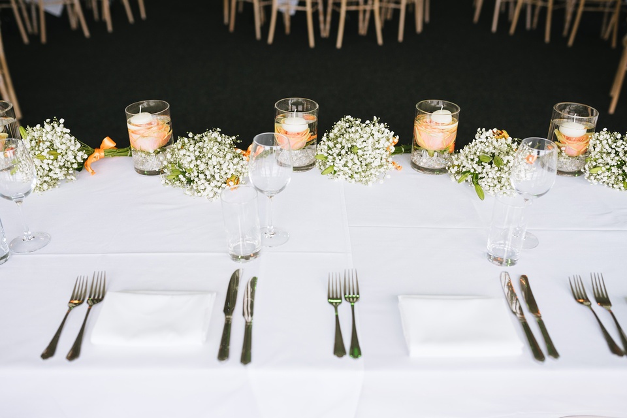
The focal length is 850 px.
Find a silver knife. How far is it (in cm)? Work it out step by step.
Pixel: (228, 314)
Opposite edges: (221, 360), (236, 270)
Size in pixels = √((236 − 221)² + (360 − 270)²) = 91 px
Real size ≈ 14.7 cm
Distance = focal length × real size ÷ size in pixels = 850 × 14.7 ÷ 91 = 137.3 cm
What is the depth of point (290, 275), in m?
1.446
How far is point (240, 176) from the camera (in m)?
1.704
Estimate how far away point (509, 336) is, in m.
1.296
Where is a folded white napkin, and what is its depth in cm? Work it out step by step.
Pixel: (458, 326)
Opposite edges: (401, 319), (517, 334)
Size in pixels = √((517 − 401)² + (334 − 319)²) = 117 px
Real size ≈ 18.0 cm
Distance = focal length × real size ÷ size in pixels = 850 × 18.0 ÷ 117 = 130.8 cm
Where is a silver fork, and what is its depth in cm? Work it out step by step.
Pixel: (91, 302)
Opposite edges: (71, 359), (103, 272)
Size in pixels = √((103 − 71)² + (359 − 272)²) = 93 px
Real size ≈ 15.3 cm
Distance = focal length × real size ÷ size in pixels = 850 × 15.3 ÷ 93 = 139.8 cm
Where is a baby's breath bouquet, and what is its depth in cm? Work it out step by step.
Pixel: (356, 151)
Opposite edges: (315, 155), (401, 148)
Size in pixels = √((401 − 315)² + (155 − 148)²) = 86 px
Real size ≈ 17.7 cm
Distance = focal length × real size ÷ size in pixels = 850 × 17.7 ÷ 86 = 174.9 cm
